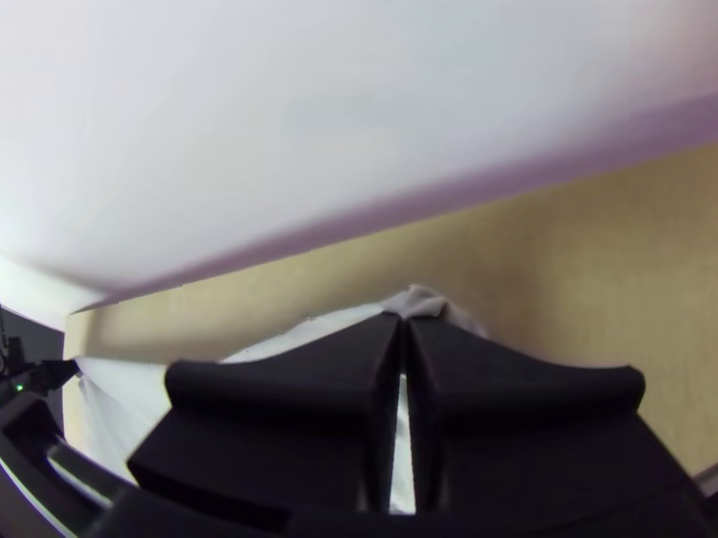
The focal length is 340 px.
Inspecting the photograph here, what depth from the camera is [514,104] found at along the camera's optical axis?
14.1cm

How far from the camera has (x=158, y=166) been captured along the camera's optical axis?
0.572ft

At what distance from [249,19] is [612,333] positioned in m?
0.19

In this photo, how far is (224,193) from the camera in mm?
205

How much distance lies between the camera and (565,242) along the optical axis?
0.418ft

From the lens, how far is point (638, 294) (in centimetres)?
10.5

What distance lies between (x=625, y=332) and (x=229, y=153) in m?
0.21

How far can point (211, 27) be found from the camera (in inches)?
3.91

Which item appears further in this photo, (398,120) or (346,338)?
(398,120)

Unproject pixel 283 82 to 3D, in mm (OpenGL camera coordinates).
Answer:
(-35, 79, -130)

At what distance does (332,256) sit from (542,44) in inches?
6.02

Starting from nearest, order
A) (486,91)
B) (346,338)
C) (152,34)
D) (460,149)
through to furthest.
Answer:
(346,338)
(152,34)
(486,91)
(460,149)

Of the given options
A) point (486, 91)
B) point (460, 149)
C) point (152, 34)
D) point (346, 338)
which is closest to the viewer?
point (346, 338)

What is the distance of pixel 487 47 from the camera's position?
4.42 inches

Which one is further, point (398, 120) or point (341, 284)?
point (341, 284)

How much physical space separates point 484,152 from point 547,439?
17.0 centimetres

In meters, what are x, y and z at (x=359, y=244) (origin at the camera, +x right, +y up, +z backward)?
(0.000, 0.013, -0.185)

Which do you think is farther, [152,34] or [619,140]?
[619,140]

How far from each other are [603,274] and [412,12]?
0.13 m

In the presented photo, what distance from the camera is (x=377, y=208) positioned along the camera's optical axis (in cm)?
20.6

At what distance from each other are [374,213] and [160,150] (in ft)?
0.45

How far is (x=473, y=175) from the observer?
182 mm

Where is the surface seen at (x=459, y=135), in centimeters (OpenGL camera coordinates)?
(5.2, 6.9, -16.4)
